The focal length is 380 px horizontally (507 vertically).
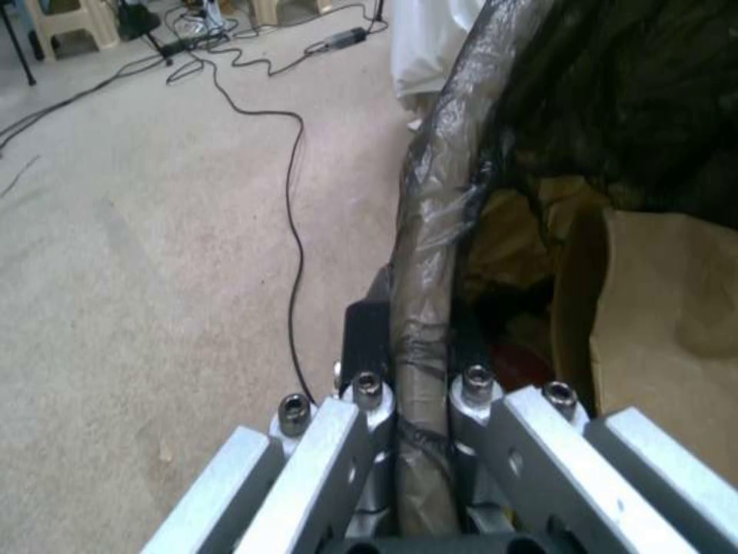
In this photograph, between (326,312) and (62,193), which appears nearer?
(326,312)

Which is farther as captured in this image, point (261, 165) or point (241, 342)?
point (261, 165)

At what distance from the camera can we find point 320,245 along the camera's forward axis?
763 millimetres

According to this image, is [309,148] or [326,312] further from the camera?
[309,148]

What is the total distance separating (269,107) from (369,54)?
1.427ft

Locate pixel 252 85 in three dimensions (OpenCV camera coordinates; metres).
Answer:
(-0.419, -0.533, 1.344)

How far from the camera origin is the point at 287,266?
0.737 m

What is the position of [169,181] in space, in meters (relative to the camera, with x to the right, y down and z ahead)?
(-0.532, -0.202, 0.994)

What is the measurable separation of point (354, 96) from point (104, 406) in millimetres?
924

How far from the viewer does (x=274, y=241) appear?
786mm

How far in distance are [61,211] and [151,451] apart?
2.399 feet

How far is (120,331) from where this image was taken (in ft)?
2.230

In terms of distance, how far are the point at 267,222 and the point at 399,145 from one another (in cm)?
37.9

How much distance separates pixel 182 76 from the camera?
148.5cm

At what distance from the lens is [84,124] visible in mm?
1296

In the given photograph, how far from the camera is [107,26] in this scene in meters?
1.816

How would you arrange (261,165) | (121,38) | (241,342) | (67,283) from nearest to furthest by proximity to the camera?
1. (241,342)
2. (67,283)
3. (261,165)
4. (121,38)

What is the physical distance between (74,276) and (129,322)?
0.724 ft

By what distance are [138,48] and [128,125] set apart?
2.471ft

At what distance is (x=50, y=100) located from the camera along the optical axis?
4.854ft

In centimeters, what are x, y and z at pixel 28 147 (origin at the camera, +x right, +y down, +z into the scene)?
(-112.7, -33.8, 122.5)

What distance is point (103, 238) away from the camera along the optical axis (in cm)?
86.7

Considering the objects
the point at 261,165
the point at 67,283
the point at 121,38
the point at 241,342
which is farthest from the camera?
the point at 121,38
